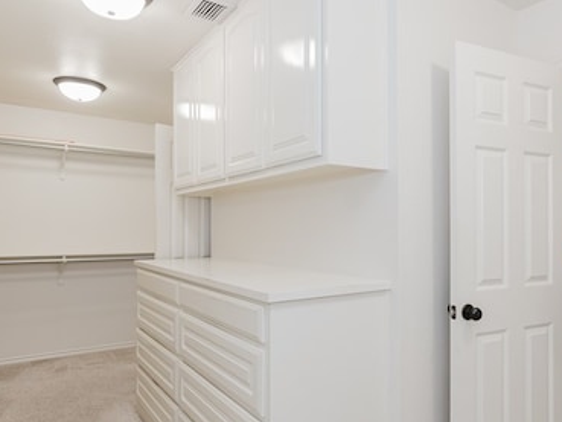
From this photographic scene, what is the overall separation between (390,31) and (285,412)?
1.58 meters

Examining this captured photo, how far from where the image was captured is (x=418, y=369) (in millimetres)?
1851

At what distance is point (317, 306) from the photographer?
168 cm

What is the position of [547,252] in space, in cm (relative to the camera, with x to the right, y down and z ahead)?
(125, 19, 200)

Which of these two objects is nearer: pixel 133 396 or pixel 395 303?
pixel 395 303

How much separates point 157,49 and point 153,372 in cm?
207

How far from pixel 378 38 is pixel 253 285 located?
1.15m

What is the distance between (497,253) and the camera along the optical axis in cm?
187

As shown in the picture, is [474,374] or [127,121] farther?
[127,121]

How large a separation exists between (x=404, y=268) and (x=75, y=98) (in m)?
3.11

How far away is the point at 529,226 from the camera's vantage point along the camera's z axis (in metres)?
1.95

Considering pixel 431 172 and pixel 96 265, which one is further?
pixel 96 265

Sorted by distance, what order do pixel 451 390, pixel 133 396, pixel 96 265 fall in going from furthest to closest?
pixel 96 265, pixel 133 396, pixel 451 390

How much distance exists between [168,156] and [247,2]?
1556 mm

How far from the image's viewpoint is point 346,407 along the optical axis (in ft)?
5.65

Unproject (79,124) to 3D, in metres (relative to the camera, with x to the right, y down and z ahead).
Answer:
(-2.06, -0.89, 4.82)

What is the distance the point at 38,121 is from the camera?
4613 mm

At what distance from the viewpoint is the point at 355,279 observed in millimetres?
1885

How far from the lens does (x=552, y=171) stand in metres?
2.03

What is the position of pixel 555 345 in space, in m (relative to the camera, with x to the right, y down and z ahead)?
(1.30, 0.63, 2.01)

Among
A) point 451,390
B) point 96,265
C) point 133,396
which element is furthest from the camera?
point 96,265

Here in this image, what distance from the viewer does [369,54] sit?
185cm

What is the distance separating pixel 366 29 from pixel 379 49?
4.0 inches
